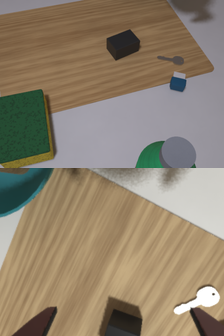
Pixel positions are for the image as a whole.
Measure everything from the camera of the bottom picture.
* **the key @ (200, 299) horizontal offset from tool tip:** 9 cm right
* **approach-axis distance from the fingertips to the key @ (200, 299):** 10 cm
